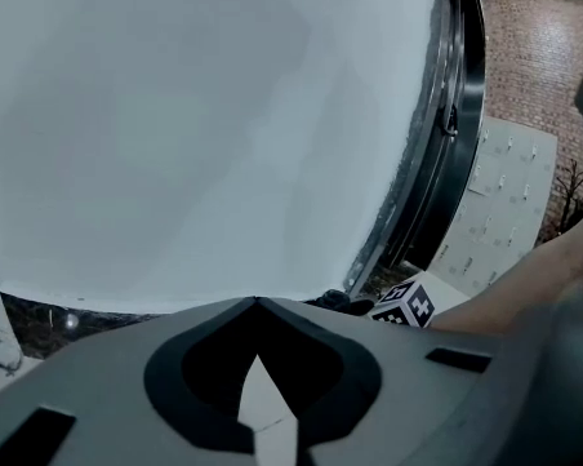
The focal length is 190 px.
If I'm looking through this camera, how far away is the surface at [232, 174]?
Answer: 0.193 m
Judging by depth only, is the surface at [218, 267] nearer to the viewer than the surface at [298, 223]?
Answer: yes
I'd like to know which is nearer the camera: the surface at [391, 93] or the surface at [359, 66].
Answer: the surface at [359, 66]
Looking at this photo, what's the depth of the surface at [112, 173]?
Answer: 0.121 m
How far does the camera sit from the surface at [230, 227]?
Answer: 0.225 m
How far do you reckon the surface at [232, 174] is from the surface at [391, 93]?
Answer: 0.330 m
